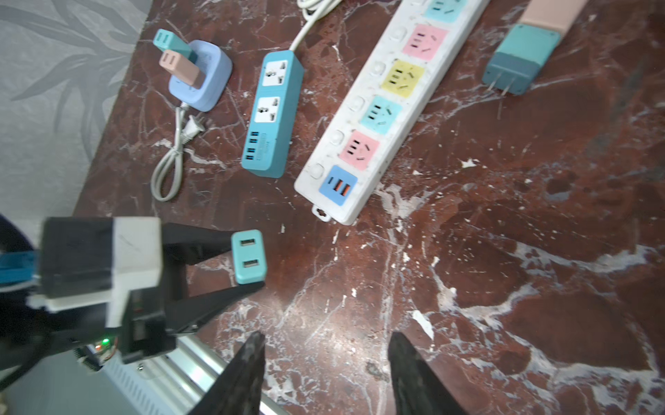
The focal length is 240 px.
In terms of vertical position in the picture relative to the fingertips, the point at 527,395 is further down.
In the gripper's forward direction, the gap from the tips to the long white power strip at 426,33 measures 9.4 inches.
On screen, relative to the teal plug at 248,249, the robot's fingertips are lower.
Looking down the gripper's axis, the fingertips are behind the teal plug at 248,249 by 4.3 inches.
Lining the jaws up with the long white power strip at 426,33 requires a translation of 4.4 inches to the right and 5.2 inches up.
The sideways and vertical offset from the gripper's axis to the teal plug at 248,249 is 2.5 inches to the left and 1.4 inches down.
